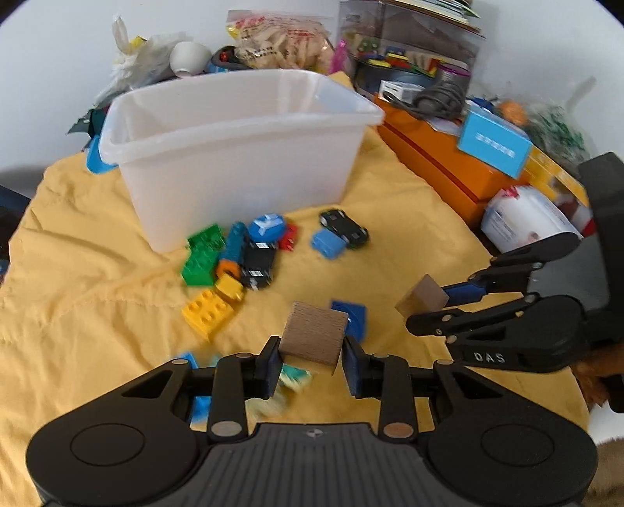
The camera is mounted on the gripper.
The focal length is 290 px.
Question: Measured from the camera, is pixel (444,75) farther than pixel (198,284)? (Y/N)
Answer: Y.

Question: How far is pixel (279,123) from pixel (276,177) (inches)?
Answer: 2.7 inches.

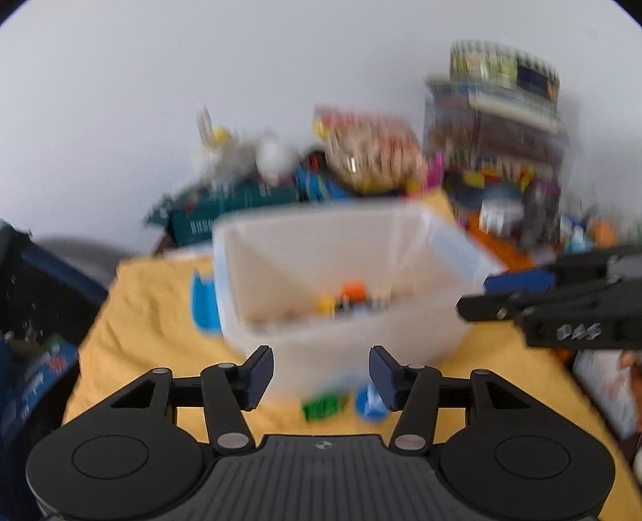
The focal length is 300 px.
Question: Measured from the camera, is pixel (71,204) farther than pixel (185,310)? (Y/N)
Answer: Y.

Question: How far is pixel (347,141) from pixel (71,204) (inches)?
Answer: 29.9 inches.

